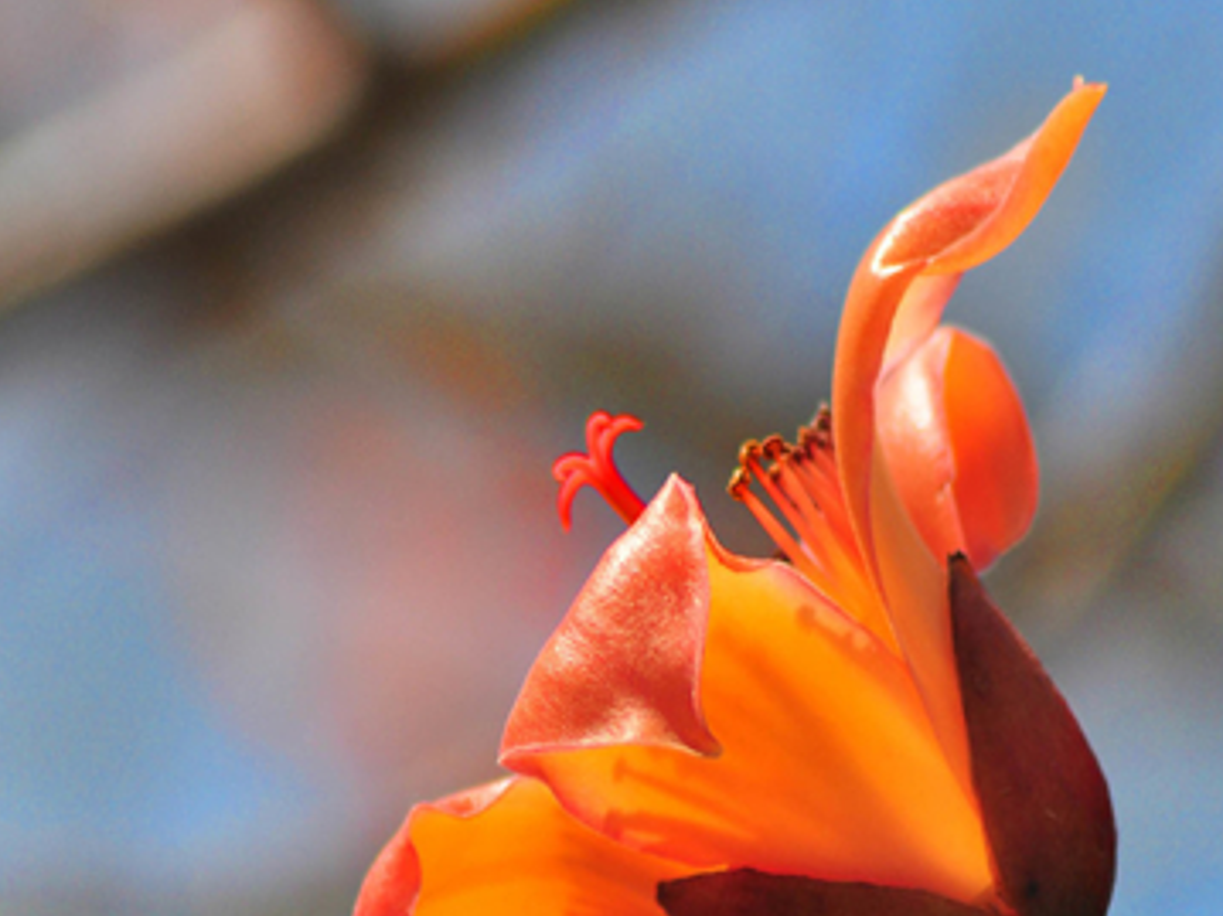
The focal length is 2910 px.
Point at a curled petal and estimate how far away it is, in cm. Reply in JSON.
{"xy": [935, 253], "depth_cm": 25.6}
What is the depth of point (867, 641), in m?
0.27
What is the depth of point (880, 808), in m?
0.26
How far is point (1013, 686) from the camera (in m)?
0.26
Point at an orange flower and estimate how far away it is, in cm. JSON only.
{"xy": [771, 757], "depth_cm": 26.4}
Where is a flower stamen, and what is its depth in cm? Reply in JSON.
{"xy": [805, 509], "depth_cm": 28.4}
